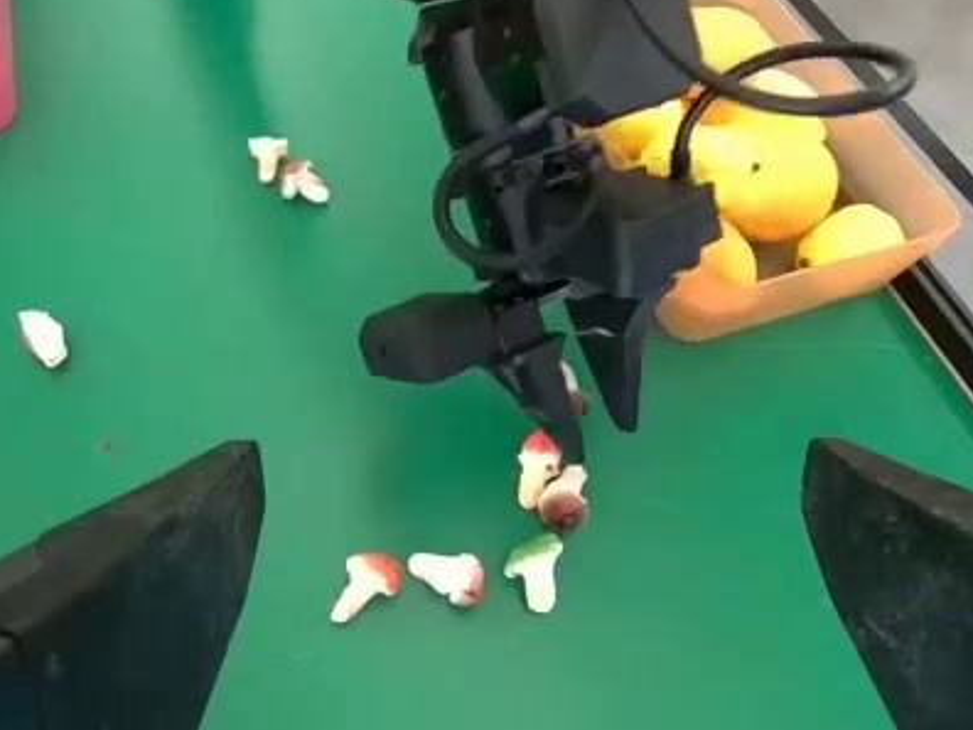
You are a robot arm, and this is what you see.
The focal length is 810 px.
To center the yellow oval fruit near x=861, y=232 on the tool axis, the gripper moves 230 millimeters right and 50 millimeters down.
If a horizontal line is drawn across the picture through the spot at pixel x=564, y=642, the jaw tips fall above it.
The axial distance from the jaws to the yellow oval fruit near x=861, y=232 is 381 millimeters.
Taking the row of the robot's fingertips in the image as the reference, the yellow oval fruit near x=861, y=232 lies above it.
